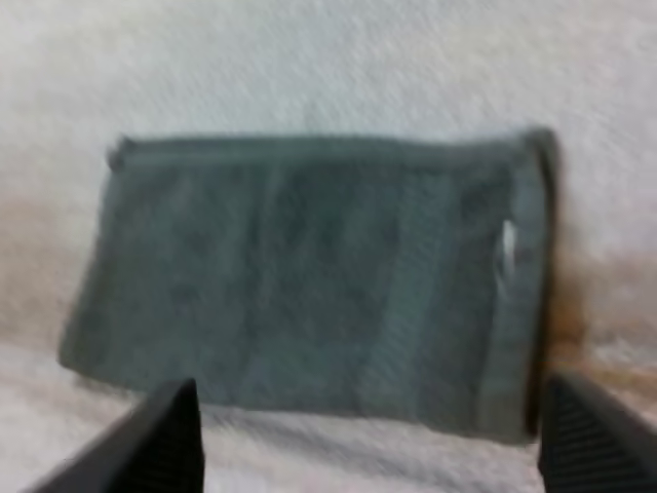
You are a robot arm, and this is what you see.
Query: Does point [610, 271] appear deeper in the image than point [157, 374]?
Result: no
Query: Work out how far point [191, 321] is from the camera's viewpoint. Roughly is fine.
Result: 36 centimetres
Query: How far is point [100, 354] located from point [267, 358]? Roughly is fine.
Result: 13 centimetres
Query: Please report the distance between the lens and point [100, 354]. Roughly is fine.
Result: 40 centimetres
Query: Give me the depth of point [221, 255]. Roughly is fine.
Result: 35 centimetres
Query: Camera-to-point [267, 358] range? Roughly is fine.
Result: 33 centimetres
